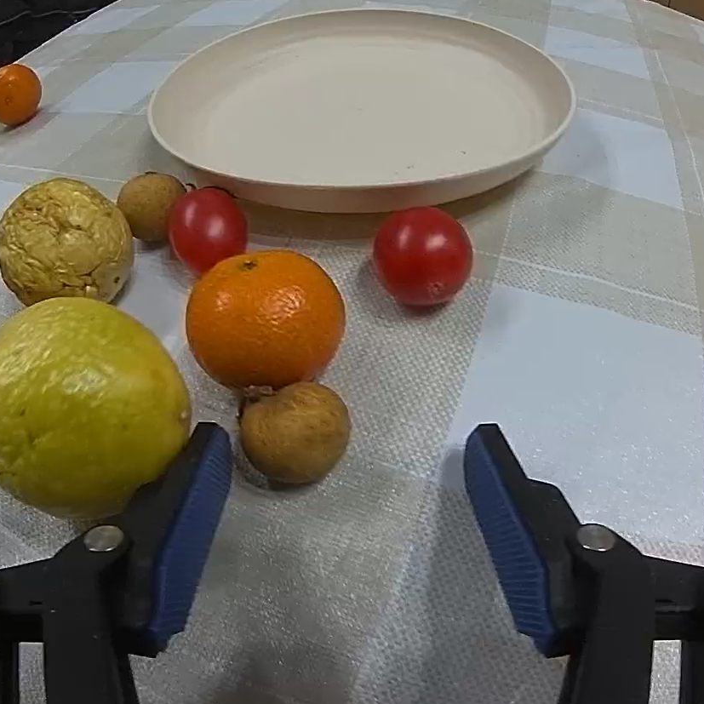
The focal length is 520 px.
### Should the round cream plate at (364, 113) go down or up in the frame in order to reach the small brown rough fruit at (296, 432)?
down

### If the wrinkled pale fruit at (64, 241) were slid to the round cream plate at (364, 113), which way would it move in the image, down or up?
up

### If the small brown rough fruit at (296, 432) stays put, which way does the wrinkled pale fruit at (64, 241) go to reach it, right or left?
right

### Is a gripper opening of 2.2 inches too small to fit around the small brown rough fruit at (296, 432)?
no

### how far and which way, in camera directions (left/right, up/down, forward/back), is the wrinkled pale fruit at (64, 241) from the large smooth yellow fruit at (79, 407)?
1.5 inches left, then 1.5 inches up, then 2.3 inches forward

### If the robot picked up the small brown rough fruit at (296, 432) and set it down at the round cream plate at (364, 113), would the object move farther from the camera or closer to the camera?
farther

